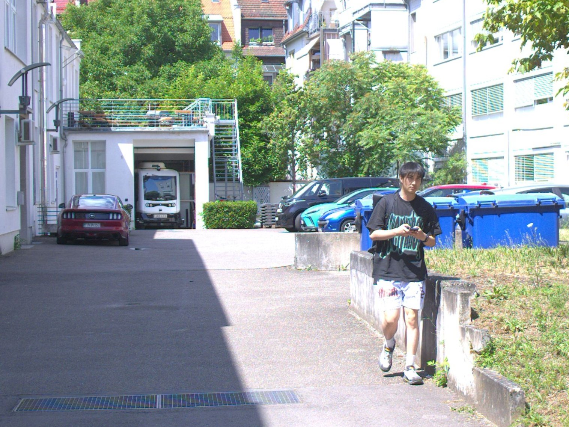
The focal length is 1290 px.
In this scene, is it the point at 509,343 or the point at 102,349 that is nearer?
the point at 509,343

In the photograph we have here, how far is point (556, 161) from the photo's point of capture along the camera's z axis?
163ft

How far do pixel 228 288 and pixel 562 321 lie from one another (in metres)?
10.8

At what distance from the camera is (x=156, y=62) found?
80148 millimetres

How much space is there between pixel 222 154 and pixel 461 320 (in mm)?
47707

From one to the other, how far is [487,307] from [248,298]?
28.6 ft

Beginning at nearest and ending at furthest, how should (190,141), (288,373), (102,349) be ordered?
(288,373) → (102,349) → (190,141)

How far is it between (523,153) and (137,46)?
3379 centimetres

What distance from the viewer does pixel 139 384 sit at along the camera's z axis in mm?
10665

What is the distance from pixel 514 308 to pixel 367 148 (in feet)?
160

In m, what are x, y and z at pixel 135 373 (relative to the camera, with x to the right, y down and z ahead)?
(-1.29, 1.38, 11.19)

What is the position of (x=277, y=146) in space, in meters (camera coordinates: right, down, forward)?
(-0.33, -3.24, 62.54)

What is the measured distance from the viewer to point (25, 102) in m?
30.8

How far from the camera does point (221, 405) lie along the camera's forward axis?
971cm

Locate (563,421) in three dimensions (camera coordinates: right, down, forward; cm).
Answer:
(173, 128, 794)

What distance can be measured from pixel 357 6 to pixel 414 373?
66.9 m

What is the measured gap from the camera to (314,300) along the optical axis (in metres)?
17.5

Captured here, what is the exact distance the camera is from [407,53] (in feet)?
217

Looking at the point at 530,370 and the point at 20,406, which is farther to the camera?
the point at 20,406

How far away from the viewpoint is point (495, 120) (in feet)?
186

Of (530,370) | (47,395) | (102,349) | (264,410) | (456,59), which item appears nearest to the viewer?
(530,370)

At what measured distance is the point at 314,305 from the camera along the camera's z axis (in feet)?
55.3

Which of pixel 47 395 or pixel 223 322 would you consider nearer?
pixel 47 395
